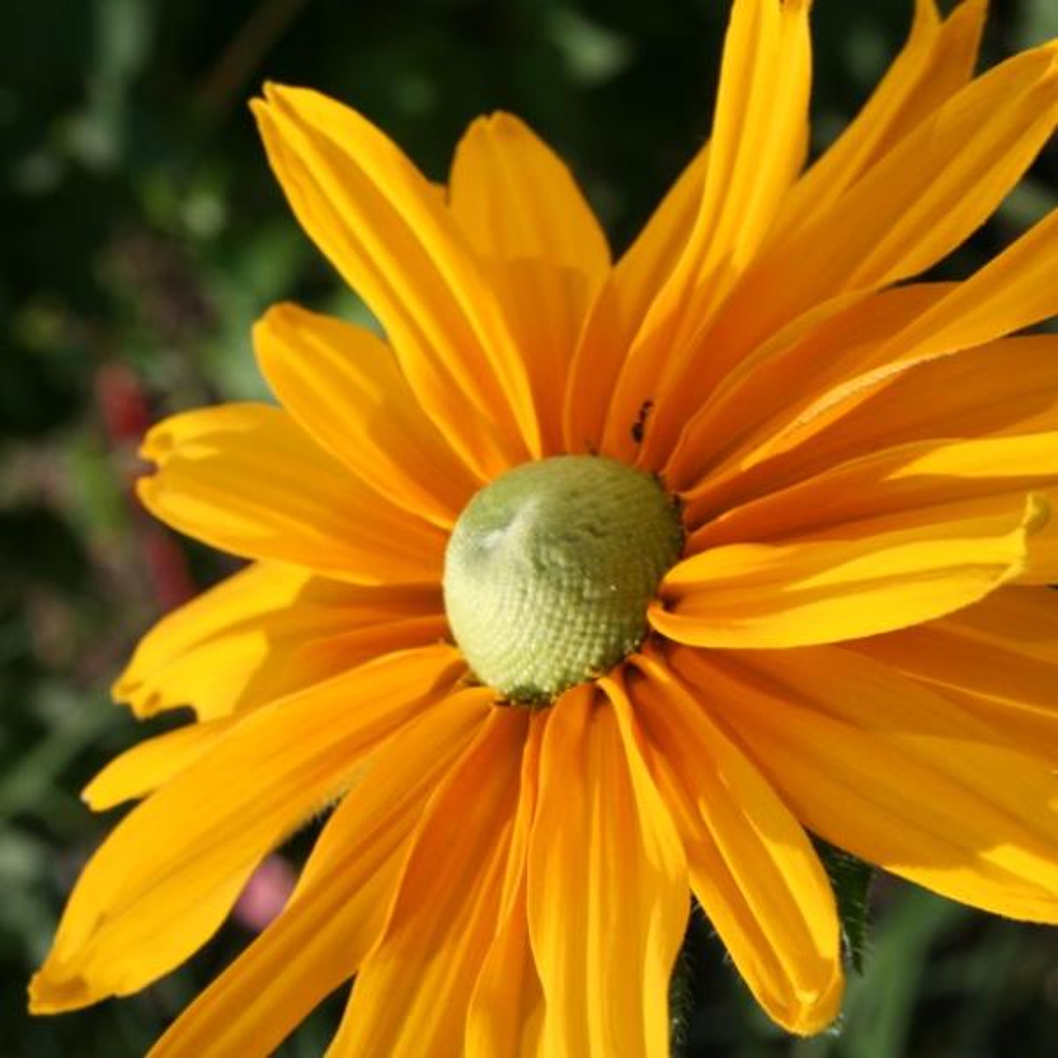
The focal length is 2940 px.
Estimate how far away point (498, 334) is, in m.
0.232
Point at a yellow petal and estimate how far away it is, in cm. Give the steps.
Position in the image: (224, 827)
Endpoints: (34, 1000), (450, 648)
Apparent size = √((450 - 34)² + (1000 - 648)²) = 545 px
True size ≈ 4.2 cm
Depth = focal length · true size / apparent size = 2940 · 4.2 / 545 = 22.7 cm
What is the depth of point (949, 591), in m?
0.192
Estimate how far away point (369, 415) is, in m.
0.244
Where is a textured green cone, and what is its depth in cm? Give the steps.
Position in the image: (558, 572)
Endpoints: (476, 676), (635, 471)
Apparent size = √((635 - 476)² + (676 - 471)²) = 259 px
True size ≈ 2.0 cm
Depth = focal length · true size / apparent size = 2940 · 2.0 / 259 = 22.7 cm
